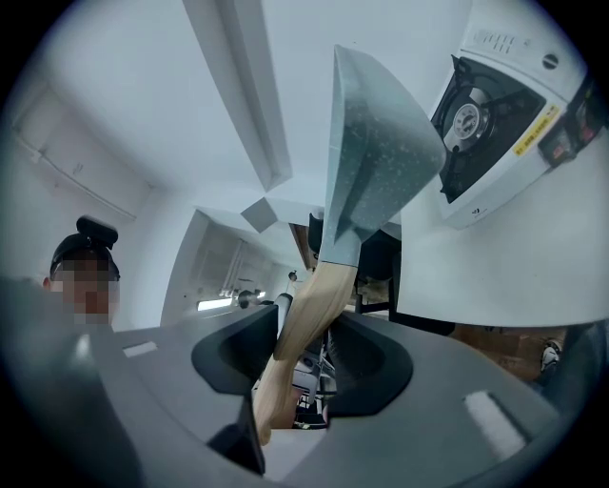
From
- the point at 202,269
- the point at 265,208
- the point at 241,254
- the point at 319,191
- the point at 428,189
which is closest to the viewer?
the point at 428,189

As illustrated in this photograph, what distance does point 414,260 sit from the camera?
0.350 metres

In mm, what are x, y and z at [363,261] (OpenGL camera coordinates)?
(387, -140, -908)

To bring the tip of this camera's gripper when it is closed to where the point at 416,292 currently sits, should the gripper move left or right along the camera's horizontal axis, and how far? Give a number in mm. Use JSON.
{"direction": "right", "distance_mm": 292}

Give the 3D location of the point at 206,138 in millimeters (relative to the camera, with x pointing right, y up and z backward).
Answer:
(-479, 490, -525)

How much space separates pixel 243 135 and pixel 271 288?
473.5 cm

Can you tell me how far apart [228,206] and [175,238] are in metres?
0.606

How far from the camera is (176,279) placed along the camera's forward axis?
960mm

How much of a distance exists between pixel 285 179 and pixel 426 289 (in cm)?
94.9

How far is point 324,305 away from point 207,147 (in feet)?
2.916

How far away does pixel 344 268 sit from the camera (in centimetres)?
7.8

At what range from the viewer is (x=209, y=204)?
93.1cm

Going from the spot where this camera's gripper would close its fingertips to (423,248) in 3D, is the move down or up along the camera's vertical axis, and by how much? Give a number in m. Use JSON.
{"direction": "up", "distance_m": 0.032}

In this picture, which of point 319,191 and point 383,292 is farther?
point 383,292

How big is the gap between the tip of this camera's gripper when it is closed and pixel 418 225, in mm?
438

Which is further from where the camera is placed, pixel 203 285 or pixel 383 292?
pixel 203 285

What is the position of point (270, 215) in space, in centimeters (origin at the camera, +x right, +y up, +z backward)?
(-28.3, 20.0, -114.6)

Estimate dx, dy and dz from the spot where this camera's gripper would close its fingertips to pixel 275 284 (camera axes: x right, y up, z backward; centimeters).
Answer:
(-101.2, -144.5, -461.5)

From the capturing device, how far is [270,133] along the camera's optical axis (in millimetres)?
631

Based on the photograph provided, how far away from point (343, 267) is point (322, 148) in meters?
0.768

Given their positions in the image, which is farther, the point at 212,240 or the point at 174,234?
the point at 212,240

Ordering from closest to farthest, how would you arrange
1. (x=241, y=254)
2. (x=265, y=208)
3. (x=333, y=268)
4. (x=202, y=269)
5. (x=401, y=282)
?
(x=333, y=268), (x=401, y=282), (x=265, y=208), (x=202, y=269), (x=241, y=254)

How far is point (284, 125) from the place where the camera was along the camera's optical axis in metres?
0.572

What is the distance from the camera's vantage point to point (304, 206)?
91.6 centimetres

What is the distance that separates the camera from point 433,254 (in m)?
0.276

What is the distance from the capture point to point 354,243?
0.256ft

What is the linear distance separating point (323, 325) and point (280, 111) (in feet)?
2.502
